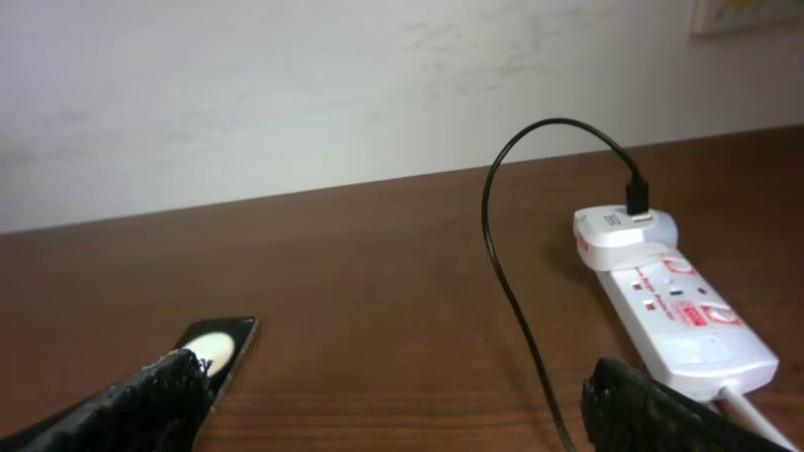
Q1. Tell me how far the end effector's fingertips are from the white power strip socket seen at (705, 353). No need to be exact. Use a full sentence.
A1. Distance from the claw tips to the white power strip socket seen at (705, 353) is estimated at 25 cm.

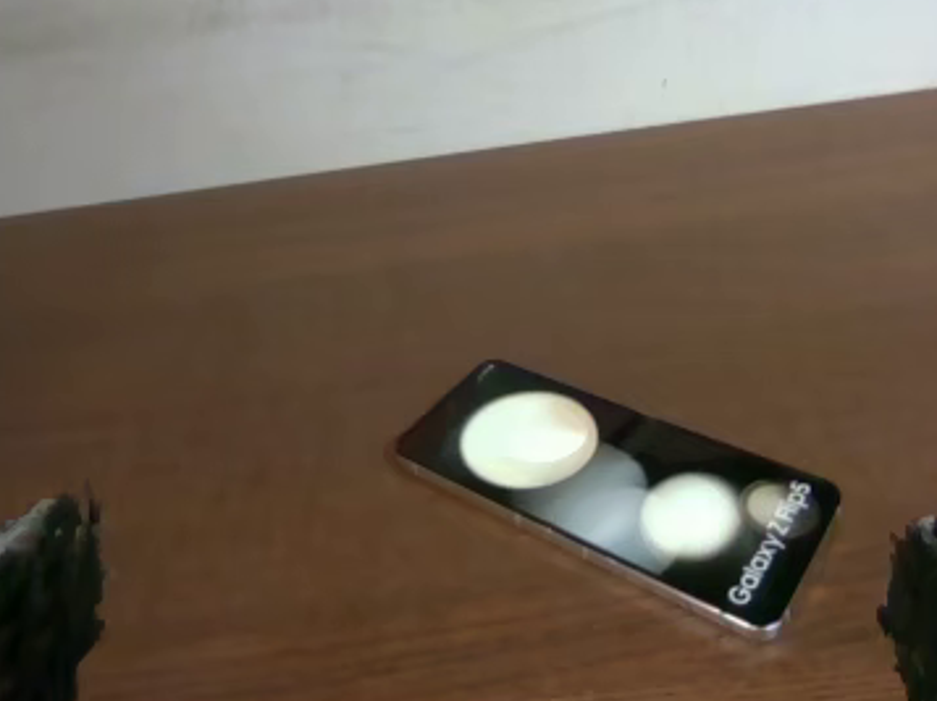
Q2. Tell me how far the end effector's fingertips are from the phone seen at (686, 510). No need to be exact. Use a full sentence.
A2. Distance from the claw tips to the phone seen at (686, 510) is estimated at 23 cm.

